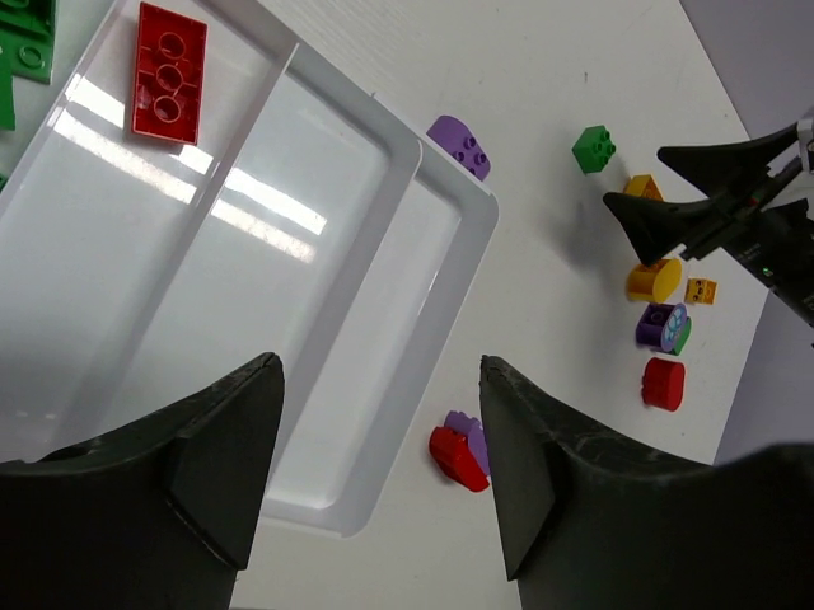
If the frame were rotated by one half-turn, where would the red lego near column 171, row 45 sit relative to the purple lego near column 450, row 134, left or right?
right

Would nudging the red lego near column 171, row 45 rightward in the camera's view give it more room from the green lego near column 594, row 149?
no

